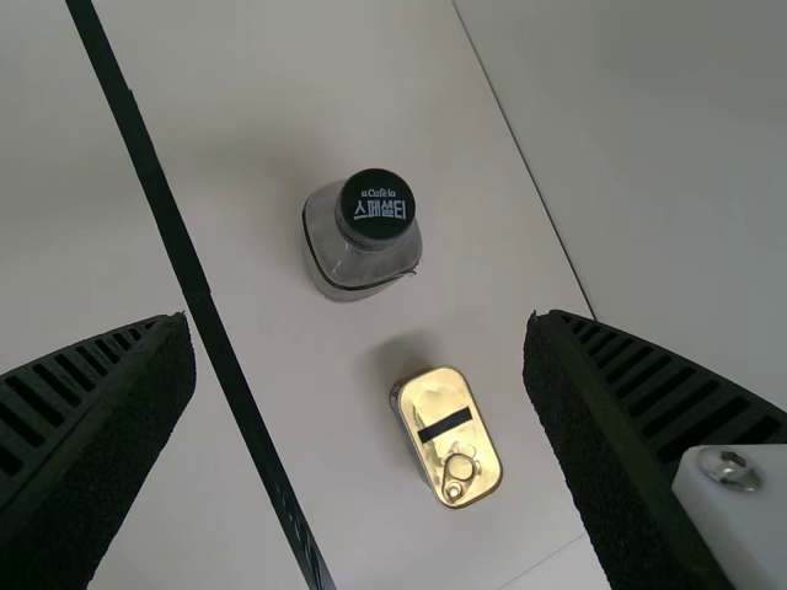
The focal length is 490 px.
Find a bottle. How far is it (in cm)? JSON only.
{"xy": [362, 236], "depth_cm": 24.1}
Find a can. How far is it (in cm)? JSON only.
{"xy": [433, 405], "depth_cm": 35.6}
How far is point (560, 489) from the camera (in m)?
0.41
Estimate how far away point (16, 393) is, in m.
0.08
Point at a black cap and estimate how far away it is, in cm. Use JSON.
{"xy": [375, 208], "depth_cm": 24.3}
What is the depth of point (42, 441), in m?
0.07
